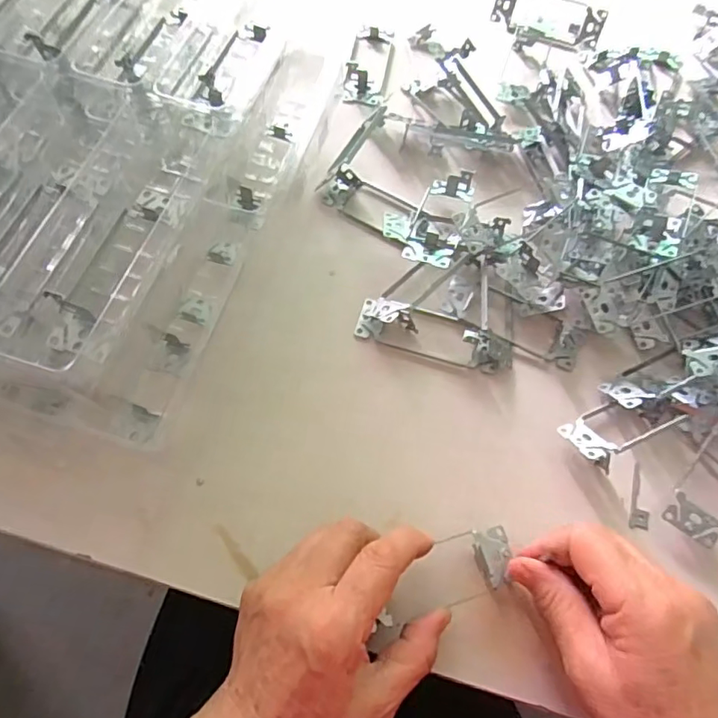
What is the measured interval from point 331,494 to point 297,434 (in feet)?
0.147

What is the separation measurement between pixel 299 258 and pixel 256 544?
8.07 inches

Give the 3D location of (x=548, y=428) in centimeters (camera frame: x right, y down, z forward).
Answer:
(13.1, 4.8, 37.3)

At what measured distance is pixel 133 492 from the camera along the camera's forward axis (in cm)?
34.1

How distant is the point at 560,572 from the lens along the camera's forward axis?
0.295m

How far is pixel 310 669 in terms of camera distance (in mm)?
254

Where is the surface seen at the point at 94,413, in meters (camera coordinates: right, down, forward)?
(-0.152, 0.032, 0.310)

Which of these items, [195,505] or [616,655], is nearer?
[616,655]

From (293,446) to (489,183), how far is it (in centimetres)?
27.5

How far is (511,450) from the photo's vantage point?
0.366 m

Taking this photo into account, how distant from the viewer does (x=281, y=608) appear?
27.3cm

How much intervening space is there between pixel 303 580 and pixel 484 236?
0.260 meters

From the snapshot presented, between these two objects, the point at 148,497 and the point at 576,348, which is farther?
the point at 576,348

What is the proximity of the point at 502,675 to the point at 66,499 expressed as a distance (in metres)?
0.281

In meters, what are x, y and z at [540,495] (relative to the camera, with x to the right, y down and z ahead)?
(0.119, 0.089, 0.354)

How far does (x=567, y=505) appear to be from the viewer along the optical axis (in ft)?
1.155

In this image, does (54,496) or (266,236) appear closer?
(54,496)

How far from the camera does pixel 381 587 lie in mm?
276

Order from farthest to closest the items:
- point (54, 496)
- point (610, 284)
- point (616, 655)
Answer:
point (610, 284), point (54, 496), point (616, 655)

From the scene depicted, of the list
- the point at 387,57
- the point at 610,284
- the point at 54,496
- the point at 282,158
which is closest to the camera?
the point at 54,496

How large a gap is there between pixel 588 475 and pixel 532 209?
0.677ft

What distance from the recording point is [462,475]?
359 millimetres

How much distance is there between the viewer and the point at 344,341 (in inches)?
15.28
